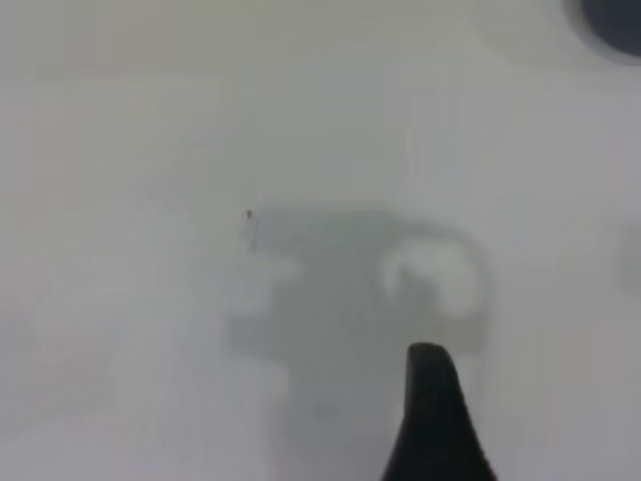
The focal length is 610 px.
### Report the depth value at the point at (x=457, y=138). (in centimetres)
40.5 cm.

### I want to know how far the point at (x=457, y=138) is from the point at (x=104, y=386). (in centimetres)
29.4 cm.

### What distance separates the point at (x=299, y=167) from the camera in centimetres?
41.5 cm.

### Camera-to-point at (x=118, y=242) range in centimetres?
42.7 cm.

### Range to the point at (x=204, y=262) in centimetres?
42.1 cm.

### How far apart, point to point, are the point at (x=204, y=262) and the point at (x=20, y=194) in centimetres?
14.0 cm.

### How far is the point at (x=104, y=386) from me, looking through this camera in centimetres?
42.9 cm.

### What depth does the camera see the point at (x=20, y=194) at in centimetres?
43.5 cm.

